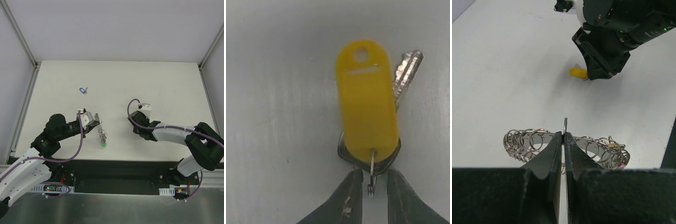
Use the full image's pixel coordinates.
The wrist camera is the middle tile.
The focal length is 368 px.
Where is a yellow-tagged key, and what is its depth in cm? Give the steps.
Position in the image: (368, 99)
Opposite edges: (352, 164), (382, 47)
Size in pixels = sqrt((382 - 352)^2 + (164 - 47)^2) = 121 px
Actual size ≈ 4.8 cm
Distance = focal length * actual size / size in pixels = 368 * 4.8 / 121 = 14.6 cm
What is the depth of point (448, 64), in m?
0.145
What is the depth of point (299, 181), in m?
0.156
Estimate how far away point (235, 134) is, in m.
0.155
